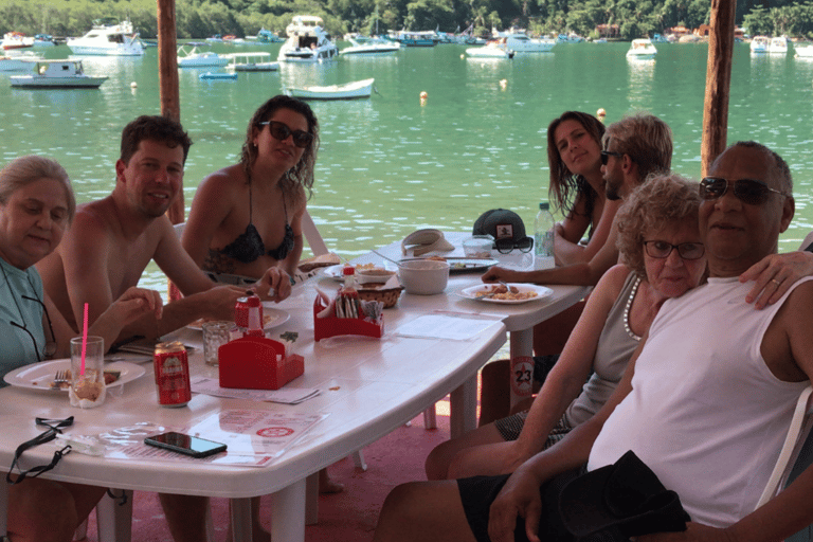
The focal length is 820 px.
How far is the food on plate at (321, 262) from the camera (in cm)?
308.8
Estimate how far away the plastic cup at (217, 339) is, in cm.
181.9
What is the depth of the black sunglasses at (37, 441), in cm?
134.1
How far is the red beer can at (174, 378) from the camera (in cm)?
156.4
